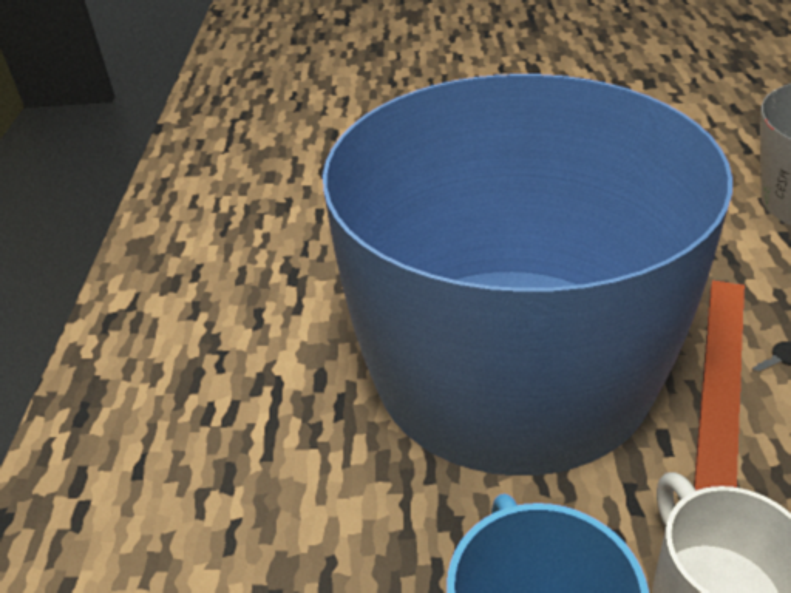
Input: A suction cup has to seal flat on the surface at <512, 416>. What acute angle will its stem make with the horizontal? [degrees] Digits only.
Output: 7
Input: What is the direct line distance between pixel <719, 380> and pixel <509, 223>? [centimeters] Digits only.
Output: 20.6
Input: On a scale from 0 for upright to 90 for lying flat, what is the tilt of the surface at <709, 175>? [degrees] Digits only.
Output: 1
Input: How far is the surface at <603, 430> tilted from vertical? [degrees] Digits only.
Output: 10
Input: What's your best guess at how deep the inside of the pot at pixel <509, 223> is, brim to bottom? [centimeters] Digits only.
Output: 17.4
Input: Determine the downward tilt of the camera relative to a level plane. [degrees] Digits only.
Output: 41
